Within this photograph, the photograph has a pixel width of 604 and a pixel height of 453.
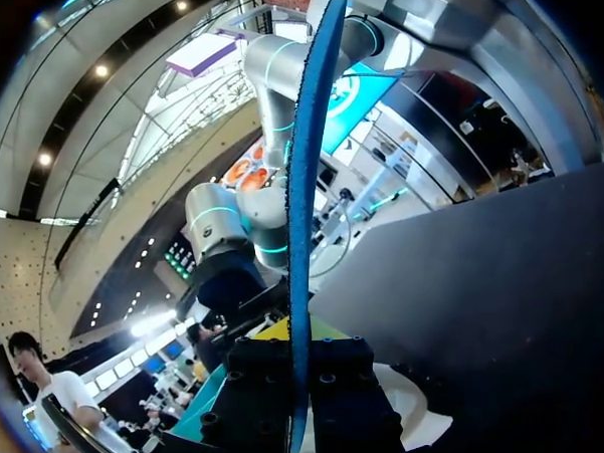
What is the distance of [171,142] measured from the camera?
5342 millimetres

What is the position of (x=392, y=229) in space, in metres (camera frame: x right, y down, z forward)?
(0.314, 0.008, 0.693)

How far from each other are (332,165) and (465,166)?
12.805 ft

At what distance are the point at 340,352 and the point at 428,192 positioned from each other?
7.018ft

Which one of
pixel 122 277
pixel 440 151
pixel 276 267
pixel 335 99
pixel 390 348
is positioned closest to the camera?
pixel 390 348

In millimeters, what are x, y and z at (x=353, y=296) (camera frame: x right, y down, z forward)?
(146, 199, 569)

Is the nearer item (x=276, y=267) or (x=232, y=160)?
(x=276, y=267)

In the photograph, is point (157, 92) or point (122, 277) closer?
point (157, 92)

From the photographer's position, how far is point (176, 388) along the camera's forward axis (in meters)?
3.381

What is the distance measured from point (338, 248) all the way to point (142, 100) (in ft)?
19.445

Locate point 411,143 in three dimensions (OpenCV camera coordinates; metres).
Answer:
(1.303, -1.010, 2.165)

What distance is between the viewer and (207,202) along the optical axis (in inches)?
13.34

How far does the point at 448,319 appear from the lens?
20.9 centimetres

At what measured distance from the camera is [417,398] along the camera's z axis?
0.356ft

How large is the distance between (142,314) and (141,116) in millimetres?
6431

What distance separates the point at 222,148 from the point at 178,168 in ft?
5.004

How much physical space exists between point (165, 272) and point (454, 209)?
784.5cm

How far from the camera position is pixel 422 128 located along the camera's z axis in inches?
57.06

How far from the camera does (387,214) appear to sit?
3.742m

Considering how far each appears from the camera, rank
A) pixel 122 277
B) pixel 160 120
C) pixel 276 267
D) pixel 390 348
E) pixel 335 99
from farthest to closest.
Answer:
pixel 122 277, pixel 160 120, pixel 335 99, pixel 276 267, pixel 390 348

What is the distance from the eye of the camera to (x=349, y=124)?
1.272 m

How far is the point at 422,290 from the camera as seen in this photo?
12.25 inches

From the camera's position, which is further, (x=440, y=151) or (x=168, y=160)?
(x=168, y=160)
